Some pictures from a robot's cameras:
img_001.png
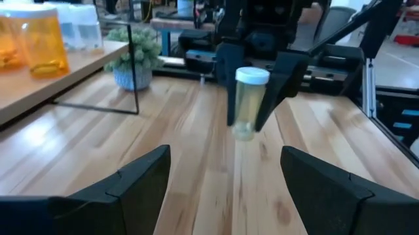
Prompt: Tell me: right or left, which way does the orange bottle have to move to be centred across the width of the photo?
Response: right

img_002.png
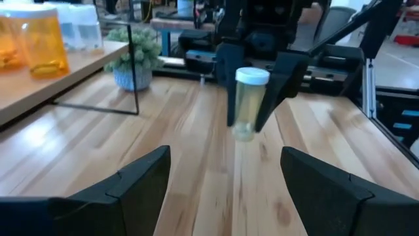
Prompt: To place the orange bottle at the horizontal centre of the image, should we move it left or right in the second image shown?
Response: right

